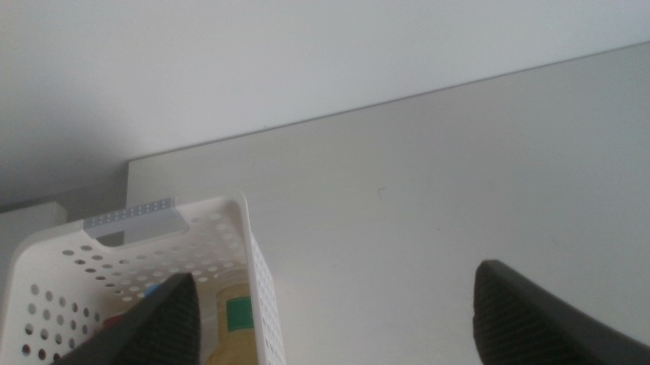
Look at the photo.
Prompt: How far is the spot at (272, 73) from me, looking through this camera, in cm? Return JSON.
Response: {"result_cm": 47.9}

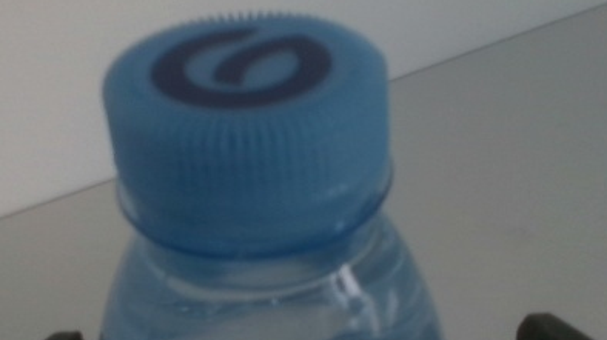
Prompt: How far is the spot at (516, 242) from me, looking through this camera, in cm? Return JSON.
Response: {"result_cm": 31.5}

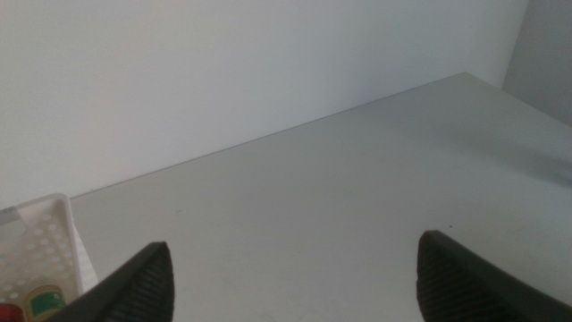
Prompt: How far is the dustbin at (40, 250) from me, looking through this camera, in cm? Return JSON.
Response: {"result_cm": 48.8}

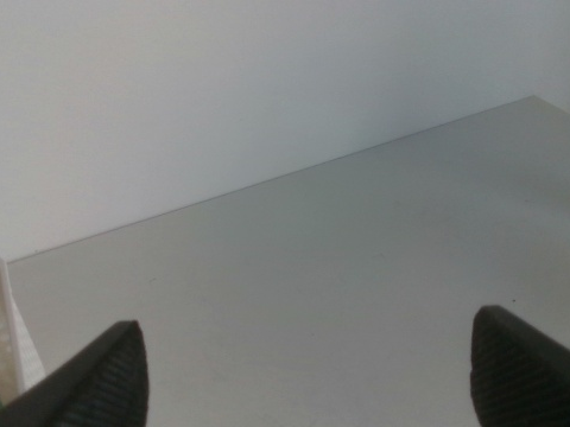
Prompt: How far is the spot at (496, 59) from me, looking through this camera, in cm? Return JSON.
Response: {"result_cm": 85.0}

